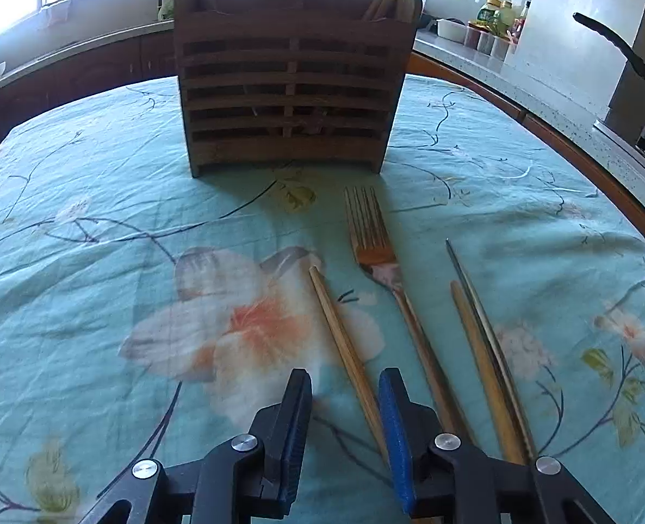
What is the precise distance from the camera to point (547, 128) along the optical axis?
427 millimetres

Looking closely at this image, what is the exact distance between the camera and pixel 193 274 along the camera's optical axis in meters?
0.170

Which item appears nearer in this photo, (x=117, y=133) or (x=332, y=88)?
(x=332, y=88)

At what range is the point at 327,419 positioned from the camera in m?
0.125

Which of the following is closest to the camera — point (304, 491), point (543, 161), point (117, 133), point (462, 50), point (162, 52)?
point (304, 491)

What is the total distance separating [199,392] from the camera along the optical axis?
126 mm

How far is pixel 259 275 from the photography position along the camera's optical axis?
6.85 inches

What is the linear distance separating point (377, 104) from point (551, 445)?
0.778 ft

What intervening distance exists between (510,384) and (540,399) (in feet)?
0.077

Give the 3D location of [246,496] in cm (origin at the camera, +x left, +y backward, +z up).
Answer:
(1.8, -6.1, -5.1)

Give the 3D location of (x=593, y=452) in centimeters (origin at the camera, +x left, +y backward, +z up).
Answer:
(-14.6, -11.7, -9.9)

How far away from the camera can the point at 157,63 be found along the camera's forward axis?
0.979 metres

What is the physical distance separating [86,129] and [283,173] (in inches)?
10.43

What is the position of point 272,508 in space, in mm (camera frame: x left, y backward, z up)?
(12, -61, -54)

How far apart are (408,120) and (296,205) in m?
0.237

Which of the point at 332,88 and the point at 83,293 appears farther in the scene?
the point at 332,88

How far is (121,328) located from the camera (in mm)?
142

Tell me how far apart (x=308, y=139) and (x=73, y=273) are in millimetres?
181

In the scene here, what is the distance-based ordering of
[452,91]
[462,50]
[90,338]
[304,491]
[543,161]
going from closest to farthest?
[304,491] → [90,338] → [543,161] → [452,91] → [462,50]

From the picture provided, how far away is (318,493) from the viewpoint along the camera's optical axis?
103mm

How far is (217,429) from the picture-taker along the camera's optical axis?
116mm

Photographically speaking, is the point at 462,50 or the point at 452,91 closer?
the point at 452,91

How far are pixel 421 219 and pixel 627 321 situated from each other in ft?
0.619
